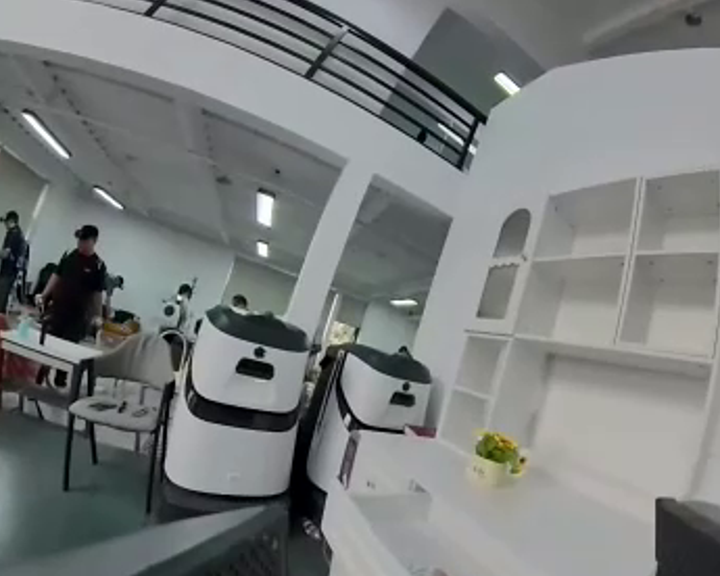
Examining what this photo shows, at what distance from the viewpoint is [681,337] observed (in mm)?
650

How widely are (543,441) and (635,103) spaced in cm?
185.6

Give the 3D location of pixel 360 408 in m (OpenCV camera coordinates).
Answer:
(-0.024, 0.623, 1.619)

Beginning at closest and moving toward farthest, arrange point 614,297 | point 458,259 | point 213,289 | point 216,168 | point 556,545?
point 556,545 → point 614,297 → point 458,259 → point 216,168 → point 213,289

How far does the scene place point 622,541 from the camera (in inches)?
16.37

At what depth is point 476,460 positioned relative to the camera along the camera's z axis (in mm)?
803

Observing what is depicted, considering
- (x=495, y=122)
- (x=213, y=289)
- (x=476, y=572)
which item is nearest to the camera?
(x=476, y=572)

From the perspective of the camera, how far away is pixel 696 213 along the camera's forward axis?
715mm

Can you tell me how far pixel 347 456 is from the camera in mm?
1315

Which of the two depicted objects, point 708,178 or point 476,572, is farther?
point 708,178

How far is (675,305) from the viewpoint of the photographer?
0.705m

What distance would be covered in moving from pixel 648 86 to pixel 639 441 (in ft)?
6.088

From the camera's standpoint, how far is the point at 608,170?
1.236 m

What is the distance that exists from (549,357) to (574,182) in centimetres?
99.8

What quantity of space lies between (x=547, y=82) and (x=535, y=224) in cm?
187.3

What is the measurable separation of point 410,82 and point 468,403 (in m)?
2.830

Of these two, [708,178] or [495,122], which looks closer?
[708,178]

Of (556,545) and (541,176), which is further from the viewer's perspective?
(541,176)

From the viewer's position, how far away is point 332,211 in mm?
2361

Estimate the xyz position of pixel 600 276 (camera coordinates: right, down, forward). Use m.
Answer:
(0.866, -0.081, 0.947)

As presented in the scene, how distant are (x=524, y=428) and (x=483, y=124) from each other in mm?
2956

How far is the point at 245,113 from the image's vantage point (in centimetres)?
222.8

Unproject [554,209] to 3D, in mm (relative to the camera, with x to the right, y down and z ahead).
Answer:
(780, -368, 1162)
